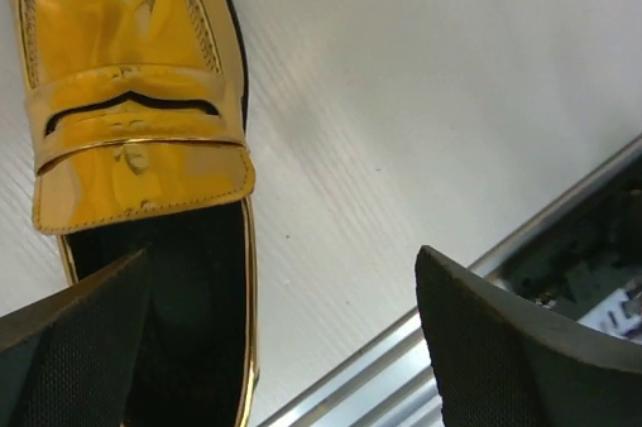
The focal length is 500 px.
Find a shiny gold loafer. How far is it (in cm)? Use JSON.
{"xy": [129, 36], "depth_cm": 18.5}
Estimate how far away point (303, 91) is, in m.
0.26
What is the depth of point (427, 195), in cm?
29.8
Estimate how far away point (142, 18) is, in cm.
18.8
